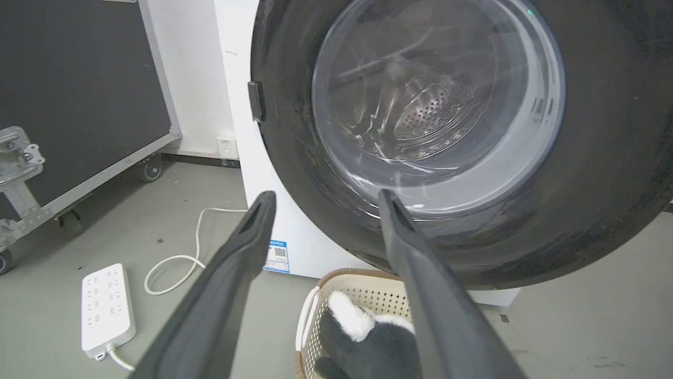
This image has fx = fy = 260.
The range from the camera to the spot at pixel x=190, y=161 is 49 inches.
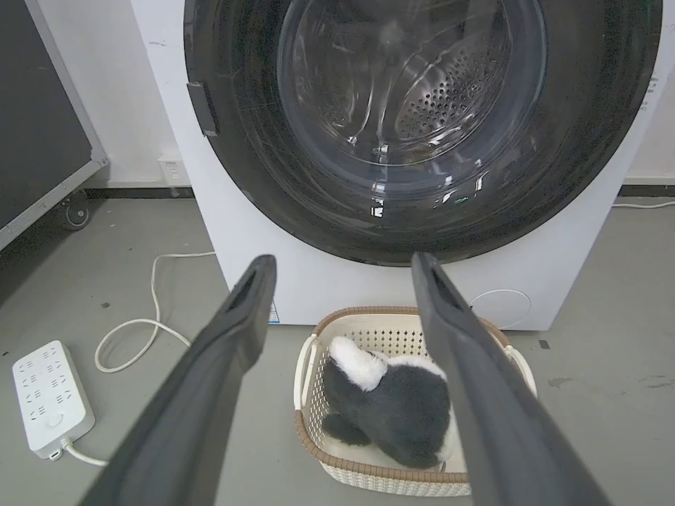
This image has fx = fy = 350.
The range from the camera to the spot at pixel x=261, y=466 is 21 inches.
